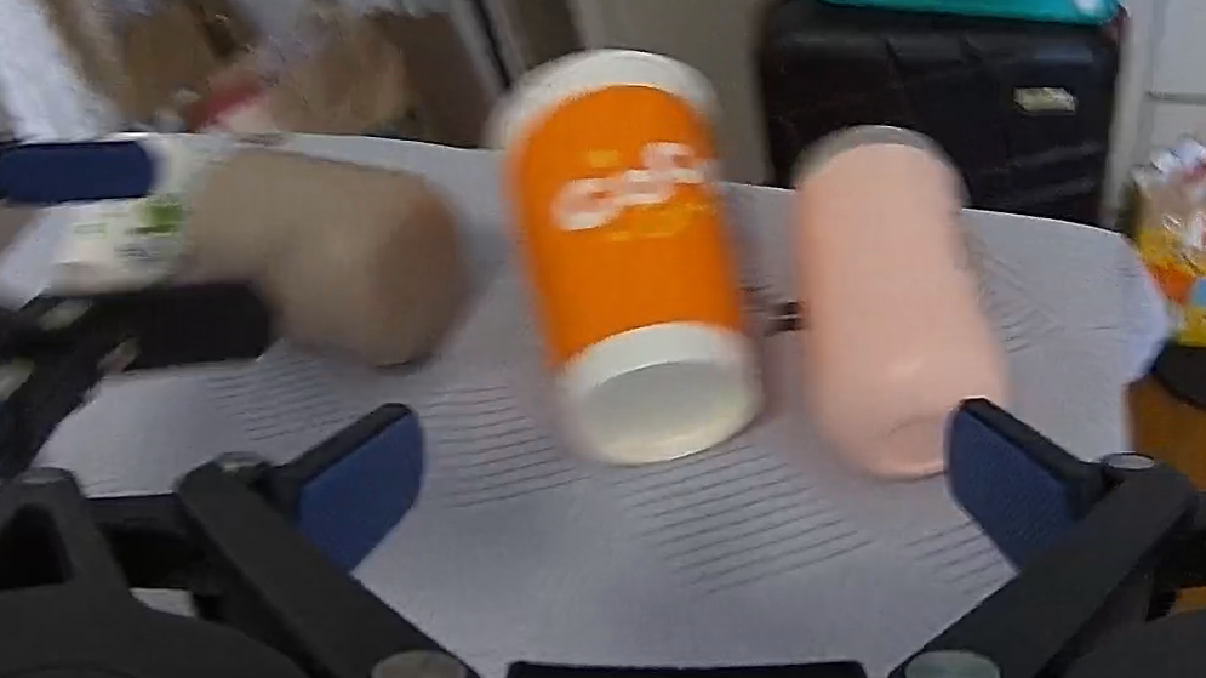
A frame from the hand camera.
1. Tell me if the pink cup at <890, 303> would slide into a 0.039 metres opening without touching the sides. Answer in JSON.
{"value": false}
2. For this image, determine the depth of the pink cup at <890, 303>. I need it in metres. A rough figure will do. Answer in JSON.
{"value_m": 0.26}
